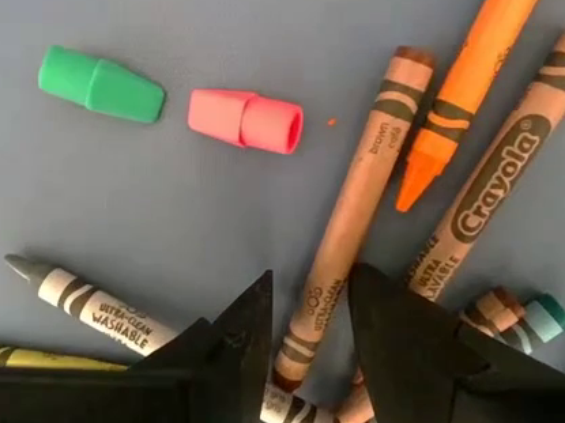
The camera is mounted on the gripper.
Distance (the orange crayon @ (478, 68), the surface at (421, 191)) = 26 millimeters
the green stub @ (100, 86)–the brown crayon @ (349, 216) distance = 59 millimeters
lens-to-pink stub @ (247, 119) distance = 90 millimeters
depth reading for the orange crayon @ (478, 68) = 85 millimeters
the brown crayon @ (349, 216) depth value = 96 millimeters
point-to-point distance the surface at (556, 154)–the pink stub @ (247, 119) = 68 millimeters
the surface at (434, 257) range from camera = 97 millimeters
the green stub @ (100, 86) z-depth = 89 millimeters
